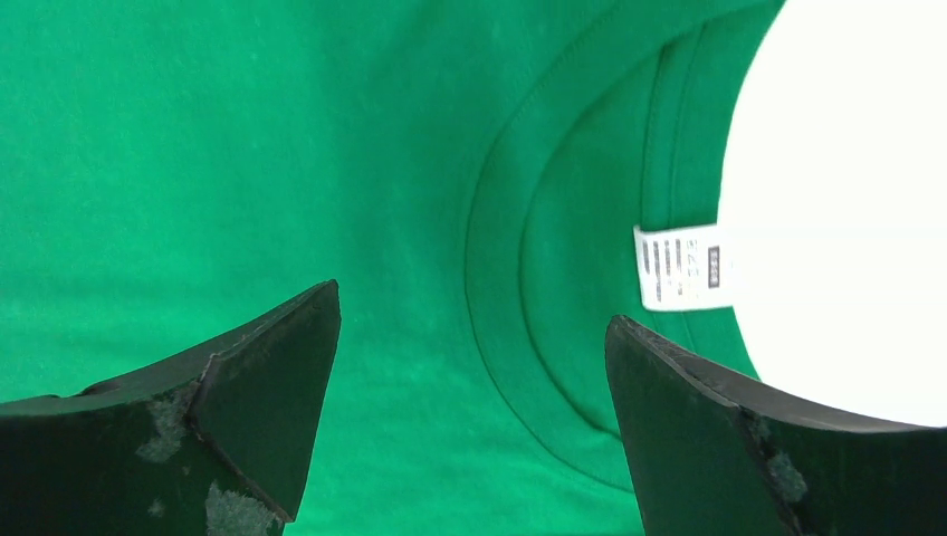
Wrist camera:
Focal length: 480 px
> If someone said the white label at (681, 268) is to the right of the collar at (495, 246) in this photo, would they be wrong?
no
> Trimming the picture from its right side, which would disappear sooner: the white label at (681, 268) or the collar at (495, 246)?
the white label
